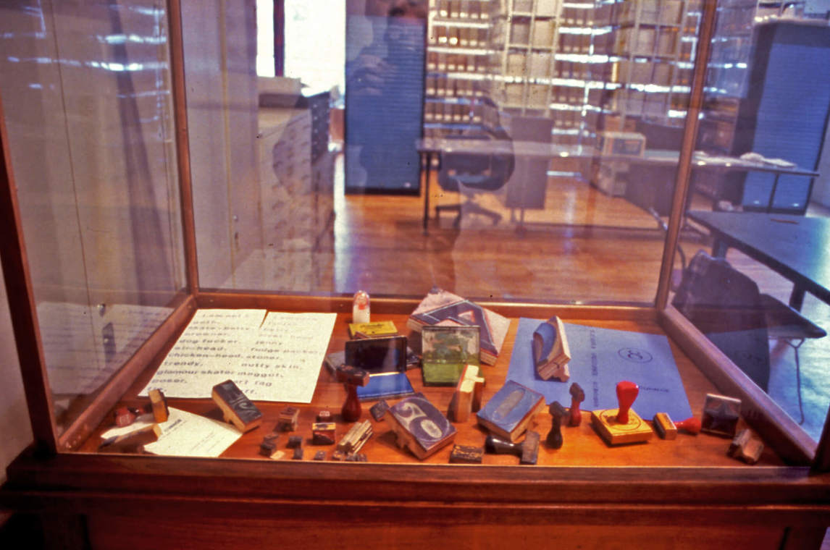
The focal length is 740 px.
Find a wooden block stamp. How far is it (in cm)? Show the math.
Pixel: (420, 426)
Edges: (391, 407), (447, 444)
Span in the image = sqrt((447 - 391)^2 + (444 - 407)^2) = 67 px
Physical span ≈ 7.4 cm
Distance = focal length * physical span / span in the image = 740 * 7.4 / 67 = 81.7 cm
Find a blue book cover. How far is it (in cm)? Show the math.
Pixel: (607, 369)
Edges: (513, 351), (681, 384)
Span in the image = sqrt((681 - 513)^2 + (384 - 351)^2) = 171 px
Physical span ≈ 22.1 cm
Distance = focal length * physical span / span in the image = 740 * 22.1 / 171 = 95.6 cm
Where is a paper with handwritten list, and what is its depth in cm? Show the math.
Pixel: (246, 354)
Edges: (158, 367), (328, 344)
Span in the image = sqrt((328 - 158)^2 + (367 - 344)^2) = 172 px
Physical span ≈ 22.1 cm
Distance = focal length * physical span / span in the image = 740 * 22.1 / 172 = 95.1 cm
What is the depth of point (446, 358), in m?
0.920
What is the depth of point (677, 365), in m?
0.974
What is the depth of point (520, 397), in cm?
85.8
